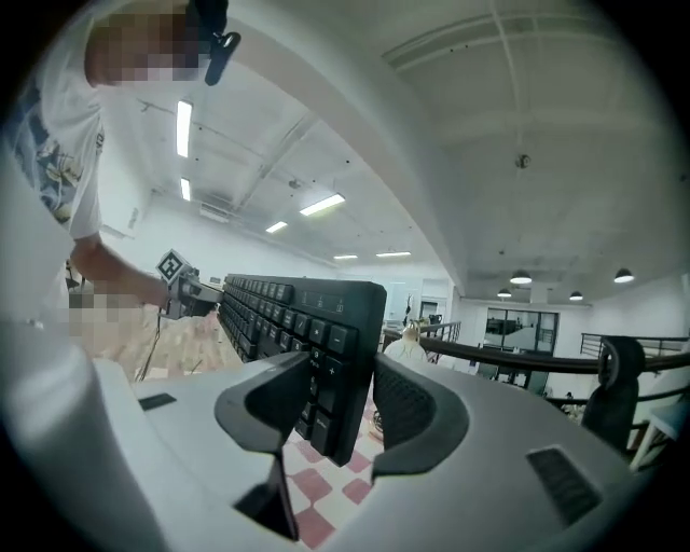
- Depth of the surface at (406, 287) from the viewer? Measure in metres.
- ~5.81 m.
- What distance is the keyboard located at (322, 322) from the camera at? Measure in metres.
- ~0.11 m.
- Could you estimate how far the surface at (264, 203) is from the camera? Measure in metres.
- ~4.65 m.
